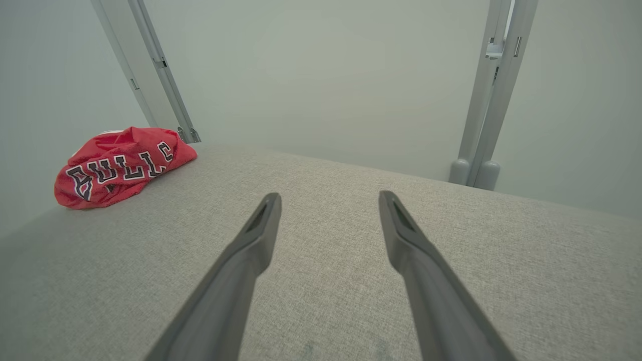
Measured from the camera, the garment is 0.334 m away.
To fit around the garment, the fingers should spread 0.098 m.
